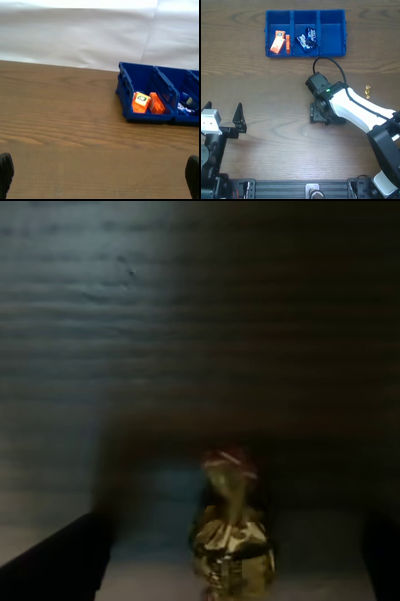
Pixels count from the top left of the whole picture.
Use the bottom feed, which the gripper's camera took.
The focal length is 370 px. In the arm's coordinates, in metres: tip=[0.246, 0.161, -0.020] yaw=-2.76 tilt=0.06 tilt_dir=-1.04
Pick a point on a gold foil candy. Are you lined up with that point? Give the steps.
Gold foil candy: at (233, 534)
Going straight down, the gripper lands at: (241, 516)
Error right in the image ≈ -0.001 m
Error up in the image ≈ 0.008 m (as if seen from straight overhead; perspective puts the point's pixel below the landing spot)
Image right, in the arm's axes = (cos(yaw), sin(yaw)) = (cos(-2.76), sin(-2.76)) = (-0.928, -0.372)
Image up, in the arm's axes = (-sin(yaw), cos(yaw)) = (0.372, -0.928)
Move = error right * image right + error up * image up = -0.001 * (-0.928, -0.372) + 0.008 * (0.372, -0.928) = (0.004, -0.007) m
Target = tip + move = (0.246, 0.161) + (0.004, -0.007) = (0.250, 0.154) m
Length of the move = sqrt(0.004^2 + (-0.007)^2) = 0.008 m
Lined up (within 0.02 m)? 0.008 < 0.02, so yes
